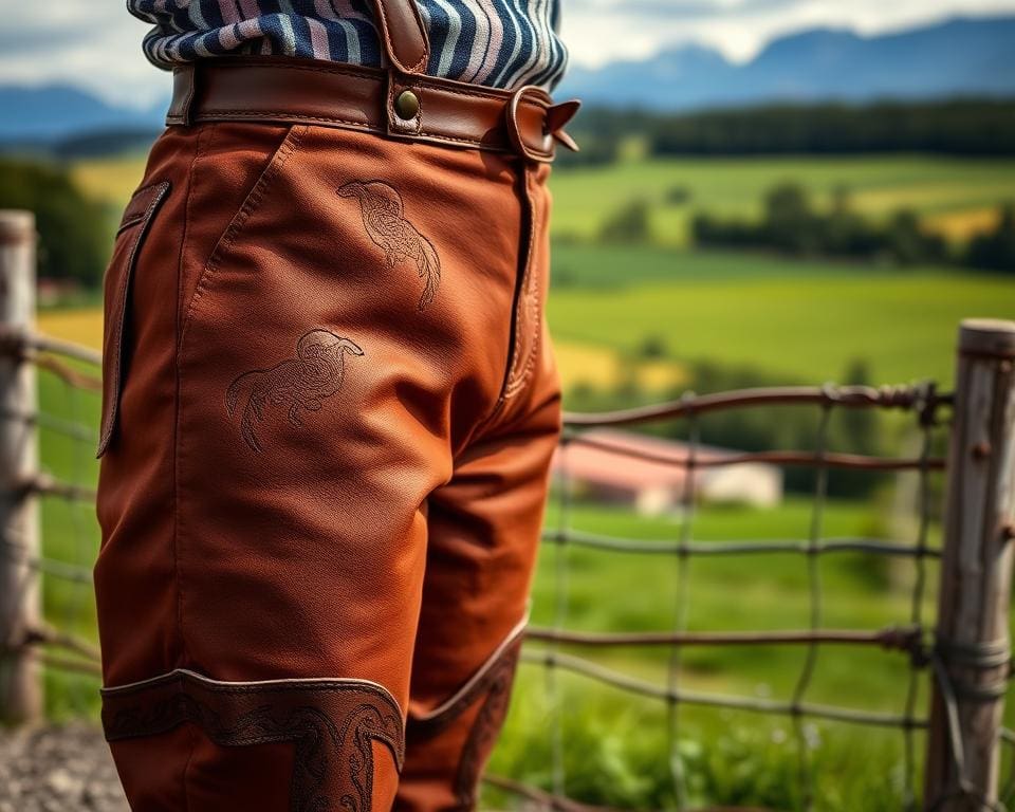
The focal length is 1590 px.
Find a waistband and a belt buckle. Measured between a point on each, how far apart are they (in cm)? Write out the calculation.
Waistband: pixel (372, 104), depth ≈ 121.8 cm
Belt buckle: pixel (538, 123), depth ≈ 132.8 cm
Offset in the image plane ≈ 12.9 cm
Depth offset = 132.8 - 121.8 = 11.0 cm
Straight-line distance = √(offset in the image plane² + depth offset²) = √(12.9² + 11.0²) = 17.0 cm
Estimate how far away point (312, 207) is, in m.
1.19
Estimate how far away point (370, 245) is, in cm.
119.9
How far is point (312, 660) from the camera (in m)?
1.17
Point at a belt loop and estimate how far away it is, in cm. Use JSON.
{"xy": [182, 95], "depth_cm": 126.1}
